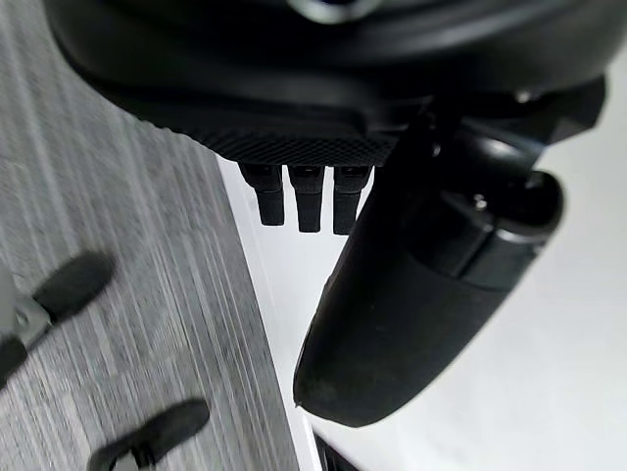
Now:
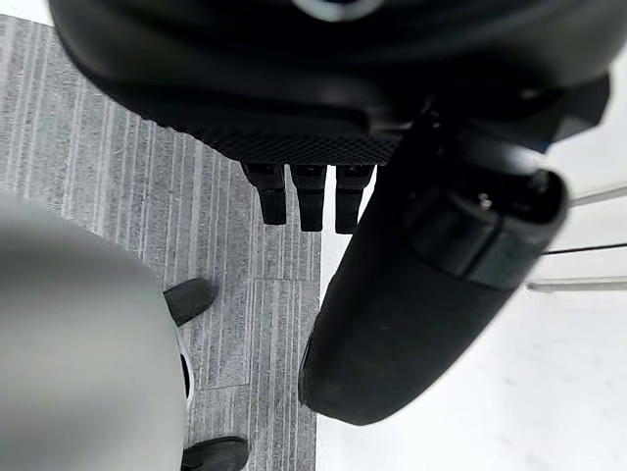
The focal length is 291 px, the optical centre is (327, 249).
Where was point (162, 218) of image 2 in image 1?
[9, 193]
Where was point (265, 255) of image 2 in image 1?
[160, 208]
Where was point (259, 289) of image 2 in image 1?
[165, 248]
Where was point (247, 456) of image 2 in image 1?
[208, 412]
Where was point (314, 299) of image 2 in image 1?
[235, 243]
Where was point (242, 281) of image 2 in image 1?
[141, 243]
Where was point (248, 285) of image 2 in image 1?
[150, 245]
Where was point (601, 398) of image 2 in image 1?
hidden
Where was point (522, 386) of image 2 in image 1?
hidden
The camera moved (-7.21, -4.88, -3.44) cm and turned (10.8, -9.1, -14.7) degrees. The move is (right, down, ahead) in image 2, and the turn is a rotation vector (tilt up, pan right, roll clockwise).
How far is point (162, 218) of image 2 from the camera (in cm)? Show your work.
Same point in image 1: (9, 193)
Lens distortion: too large to triangulate
Depth by eye ≈ 56.2 cm
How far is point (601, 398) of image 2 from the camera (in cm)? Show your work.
Same point in image 1: hidden, so can't triangulate
Depth by eye ≈ 21.2 cm
